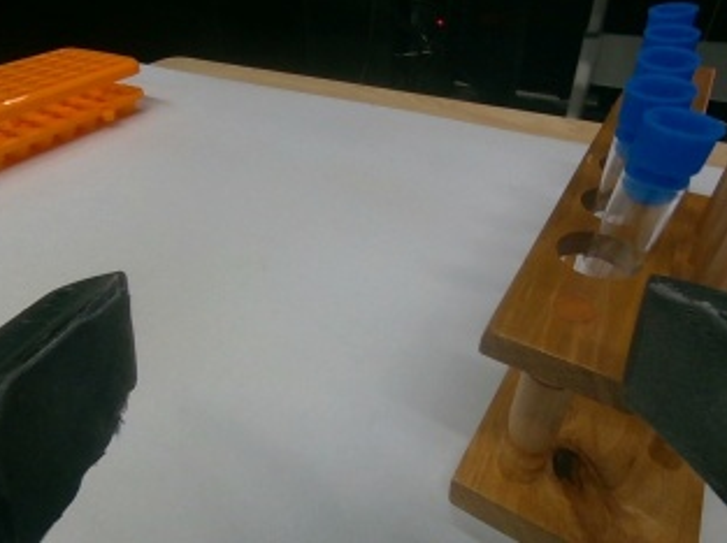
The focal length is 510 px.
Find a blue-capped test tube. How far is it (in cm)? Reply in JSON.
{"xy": [677, 138], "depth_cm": 10.8}
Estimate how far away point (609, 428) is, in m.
0.175
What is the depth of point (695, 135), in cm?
10.7
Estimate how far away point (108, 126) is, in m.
0.472
